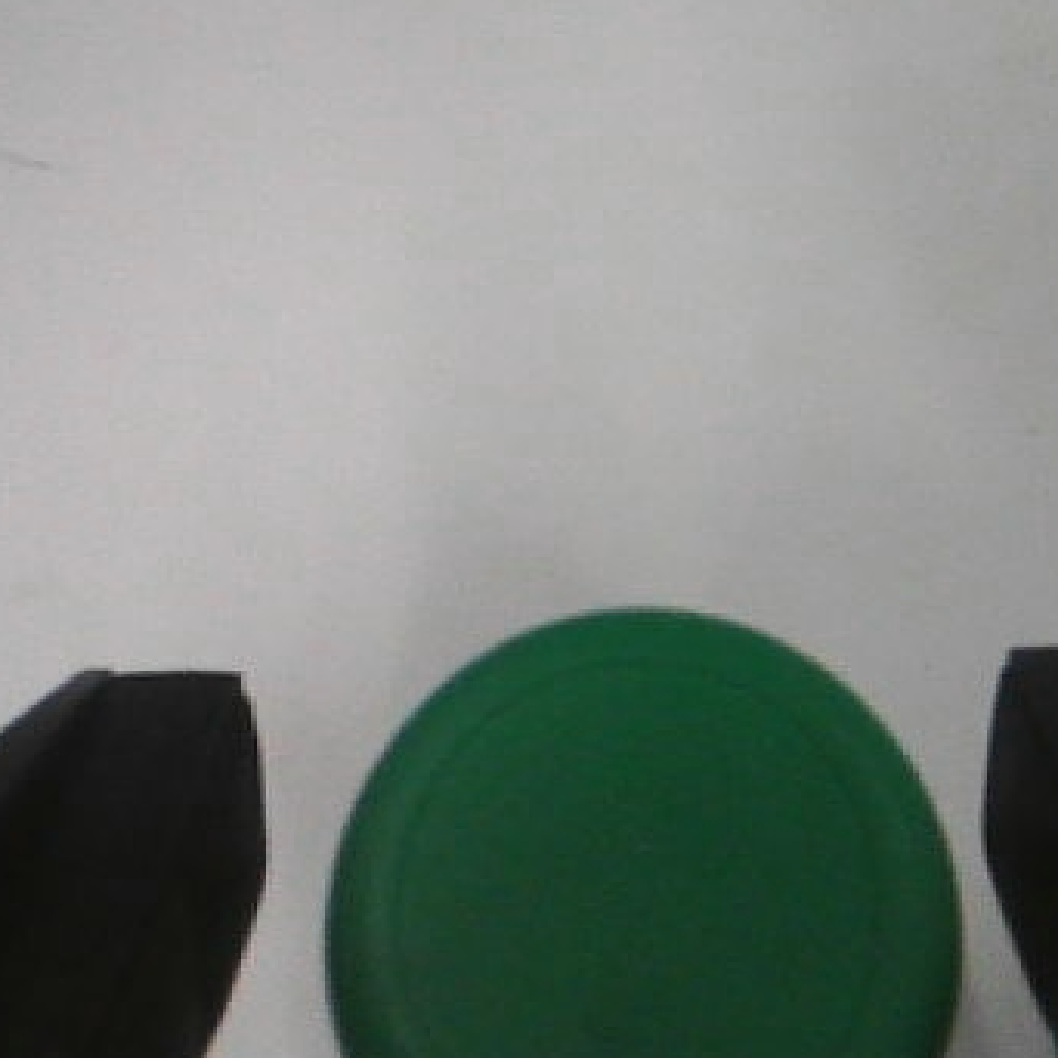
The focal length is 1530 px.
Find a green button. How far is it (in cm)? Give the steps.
Location: (638, 898)
Edge pixels: (332, 892), (957, 892)
Span in pixels = 957 - 332 = 625 px
True span ≈ 4.2 cm
Depth = focal length × true span / span in pixels = 1530 × 4.2 / 625 = 10.3 cm
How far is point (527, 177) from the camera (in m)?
0.219
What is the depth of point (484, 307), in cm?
20.8
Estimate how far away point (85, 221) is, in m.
0.220
